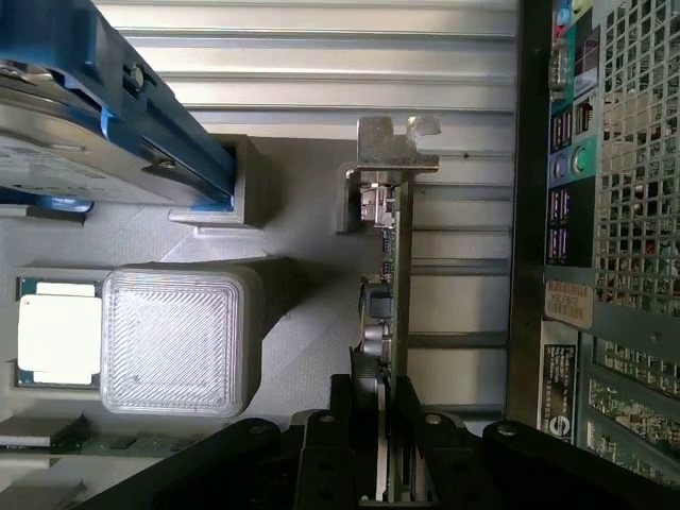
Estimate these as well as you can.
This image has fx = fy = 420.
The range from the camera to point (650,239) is 5.3 inches.
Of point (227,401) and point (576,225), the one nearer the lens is point (227,401).
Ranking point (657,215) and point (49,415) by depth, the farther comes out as point (49,415).
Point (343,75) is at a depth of 8.8 inches.
